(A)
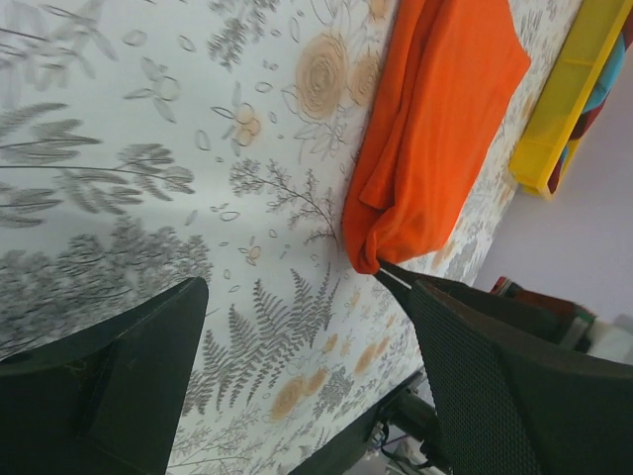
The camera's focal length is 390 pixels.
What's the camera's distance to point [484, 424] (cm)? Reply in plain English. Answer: Looking through the camera, point [484, 424] is about 8.7cm away.
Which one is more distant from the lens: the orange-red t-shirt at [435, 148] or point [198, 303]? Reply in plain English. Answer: Of the orange-red t-shirt at [435, 148] and point [198, 303], the more distant from the viewpoint is the orange-red t-shirt at [435, 148].
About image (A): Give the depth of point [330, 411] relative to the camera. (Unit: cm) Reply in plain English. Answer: In camera coordinates, point [330, 411] has a depth of 40.7cm.
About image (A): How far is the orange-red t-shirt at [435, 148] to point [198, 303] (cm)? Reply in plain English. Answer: The estimated distance from point [198, 303] to the orange-red t-shirt at [435, 148] is 19.8cm.
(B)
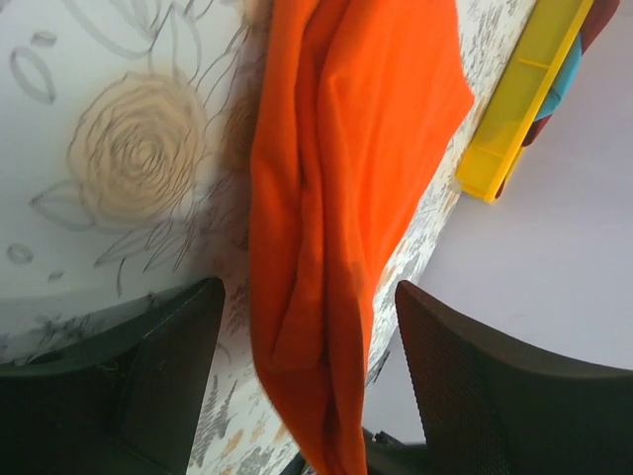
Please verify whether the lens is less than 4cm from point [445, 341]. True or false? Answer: false
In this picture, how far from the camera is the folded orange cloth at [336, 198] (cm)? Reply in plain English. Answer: In this image, the depth of the folded orange cloth at [336, 198] is roughly 11.8cm.
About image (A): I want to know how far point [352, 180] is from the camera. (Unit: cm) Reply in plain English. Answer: In camera coordinates, point [352, 180] has a depth of 24.5cm.
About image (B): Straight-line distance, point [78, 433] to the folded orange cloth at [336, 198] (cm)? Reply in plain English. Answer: Point [78, 433] and the folded orange cloth at [336, 198] sit about 8.5cm from each other.
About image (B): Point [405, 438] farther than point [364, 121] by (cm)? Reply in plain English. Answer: Along the depth axis, point [405, 438] lies beyond point [364, 121] by 73.4cm.
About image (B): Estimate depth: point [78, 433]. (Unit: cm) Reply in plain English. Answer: The depth of point [78, 433] is 6.1cm.
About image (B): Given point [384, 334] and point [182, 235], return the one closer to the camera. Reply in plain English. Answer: Of point [384, 334] and point [182, 235], the camera is closer to point [182, 235].
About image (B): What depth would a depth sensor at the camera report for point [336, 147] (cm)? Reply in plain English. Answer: The camera sees point [336, 147] at a depth of 11.7cm.
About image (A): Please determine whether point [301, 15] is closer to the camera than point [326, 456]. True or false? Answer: true
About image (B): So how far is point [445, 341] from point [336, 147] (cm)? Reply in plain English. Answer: The real-world distance between point [445, 341] and point [336, 147] is approximately 6.2cm.
